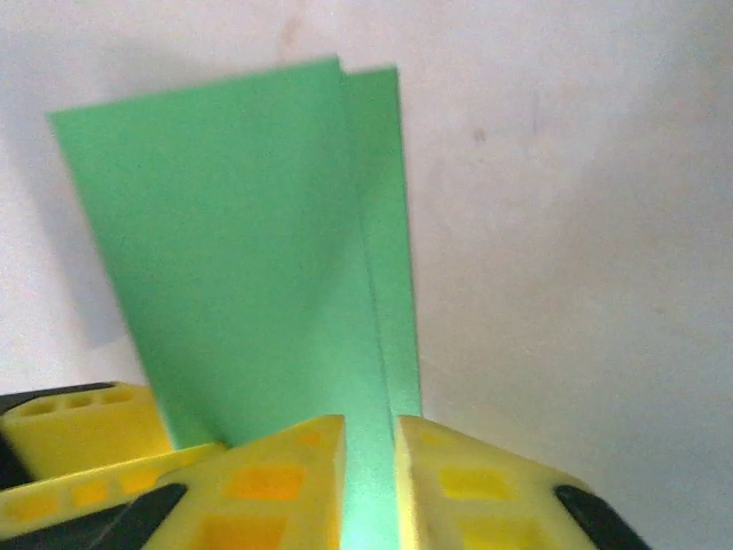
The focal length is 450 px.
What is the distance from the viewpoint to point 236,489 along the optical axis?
6.9 cm

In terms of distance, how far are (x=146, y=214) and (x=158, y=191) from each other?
0.01 meters

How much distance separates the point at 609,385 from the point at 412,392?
0.132ft

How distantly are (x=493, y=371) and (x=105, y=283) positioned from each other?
164 millimetres

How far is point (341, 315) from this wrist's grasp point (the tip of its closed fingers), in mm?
27

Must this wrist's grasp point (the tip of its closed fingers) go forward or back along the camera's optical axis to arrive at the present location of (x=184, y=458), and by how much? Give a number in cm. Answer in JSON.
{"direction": "forward", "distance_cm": 3.9}

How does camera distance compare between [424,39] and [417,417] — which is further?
[417,417]

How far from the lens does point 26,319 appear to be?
0.29 m

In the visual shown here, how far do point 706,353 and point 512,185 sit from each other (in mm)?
35

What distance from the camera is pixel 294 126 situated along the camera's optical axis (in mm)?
90

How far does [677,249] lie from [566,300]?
0.02 metres

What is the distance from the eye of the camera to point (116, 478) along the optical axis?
120 millimetres

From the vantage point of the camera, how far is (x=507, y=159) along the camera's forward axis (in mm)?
67

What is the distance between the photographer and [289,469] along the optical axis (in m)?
0.07

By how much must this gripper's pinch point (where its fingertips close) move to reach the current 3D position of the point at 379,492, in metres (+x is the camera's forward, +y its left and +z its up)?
(0.025, -0.003, -0.024)

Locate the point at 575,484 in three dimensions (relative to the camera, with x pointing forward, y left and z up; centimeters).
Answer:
(6.5, -3.1, -3.0)

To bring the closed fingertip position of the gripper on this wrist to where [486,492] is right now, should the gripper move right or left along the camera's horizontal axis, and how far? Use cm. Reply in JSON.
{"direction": "right", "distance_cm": 1.8}

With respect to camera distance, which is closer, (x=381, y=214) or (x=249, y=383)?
(x=381, y=214)

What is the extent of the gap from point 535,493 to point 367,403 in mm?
52

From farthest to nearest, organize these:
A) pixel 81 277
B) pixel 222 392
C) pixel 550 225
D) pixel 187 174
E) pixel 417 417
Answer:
1. pixel 81 277
2. pixel 222 392
3. pixel 187 174
4. pixel 417 417
5. pixel 550 225

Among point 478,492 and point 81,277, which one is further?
point 81,277

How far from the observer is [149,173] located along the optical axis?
0.409ft

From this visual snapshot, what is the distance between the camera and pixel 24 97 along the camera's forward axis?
16.2 centimetres

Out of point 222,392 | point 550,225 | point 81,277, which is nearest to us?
point 550,225

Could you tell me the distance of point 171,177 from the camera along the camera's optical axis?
0.392ft

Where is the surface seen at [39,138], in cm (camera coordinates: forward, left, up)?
(16.8, 12.3, 5.2)

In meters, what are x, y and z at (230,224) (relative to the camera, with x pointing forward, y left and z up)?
(0.112, 0.033, 0.013)
